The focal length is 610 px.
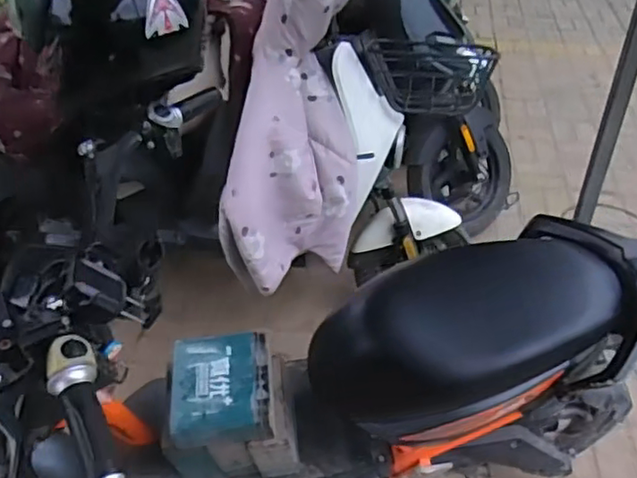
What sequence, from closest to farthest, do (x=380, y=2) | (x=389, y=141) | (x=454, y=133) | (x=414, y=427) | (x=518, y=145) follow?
(x=414, y=427)
(x=389, y=141)
(x=380, y=2)
(x=454, y=133)
(x=518, y=145)

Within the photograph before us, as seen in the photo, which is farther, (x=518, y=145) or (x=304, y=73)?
(x=518, y=145)

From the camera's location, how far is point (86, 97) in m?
0.78

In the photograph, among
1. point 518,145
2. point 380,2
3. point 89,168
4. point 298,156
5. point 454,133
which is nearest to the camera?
point 89,168

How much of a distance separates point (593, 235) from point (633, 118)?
1.49 meters

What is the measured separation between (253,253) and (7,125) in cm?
70.2

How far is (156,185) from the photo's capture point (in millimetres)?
1477

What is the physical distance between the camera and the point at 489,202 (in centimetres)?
202.9

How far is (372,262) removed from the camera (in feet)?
5.55

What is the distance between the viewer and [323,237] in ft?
4.84

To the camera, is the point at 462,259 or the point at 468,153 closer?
the point at 462,259

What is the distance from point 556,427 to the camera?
50.56 inches

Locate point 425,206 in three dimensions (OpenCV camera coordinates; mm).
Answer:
(287, -88, 1637)

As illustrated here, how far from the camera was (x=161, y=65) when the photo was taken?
2.653ft

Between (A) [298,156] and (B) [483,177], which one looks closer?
(A) [298,156]

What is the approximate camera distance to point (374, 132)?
4.919 ft

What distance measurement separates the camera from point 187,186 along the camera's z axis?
57.80 inches

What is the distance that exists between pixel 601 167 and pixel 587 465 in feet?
2.28

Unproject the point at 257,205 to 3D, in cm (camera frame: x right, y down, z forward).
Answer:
(-13.4, -7.3, 133.1)

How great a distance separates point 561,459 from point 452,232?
2.085 ft

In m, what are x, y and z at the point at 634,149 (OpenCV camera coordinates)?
(1.149, -0.327, 2.216)

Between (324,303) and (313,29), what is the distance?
784mm

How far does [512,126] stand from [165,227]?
1558 mm
